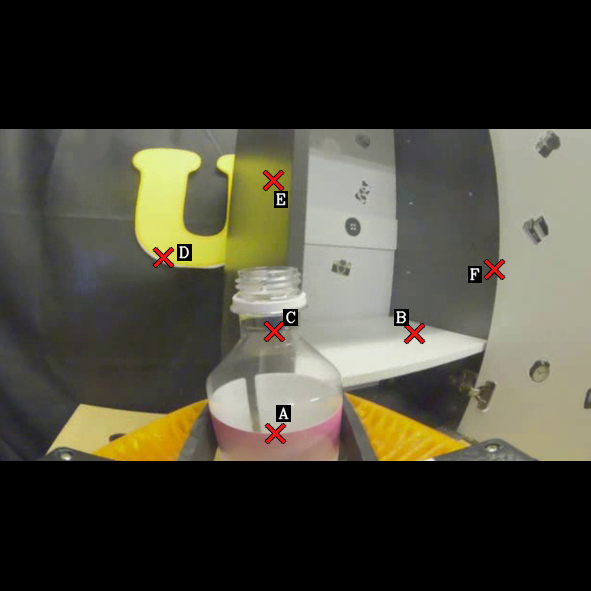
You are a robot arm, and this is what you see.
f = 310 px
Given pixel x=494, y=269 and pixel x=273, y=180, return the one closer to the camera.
pixel x=273, y=180

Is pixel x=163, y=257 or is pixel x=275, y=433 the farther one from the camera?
pixel x=163, y=257

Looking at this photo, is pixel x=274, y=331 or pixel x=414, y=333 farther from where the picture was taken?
pixel x=414, y=333

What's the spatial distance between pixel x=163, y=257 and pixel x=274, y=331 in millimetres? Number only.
572

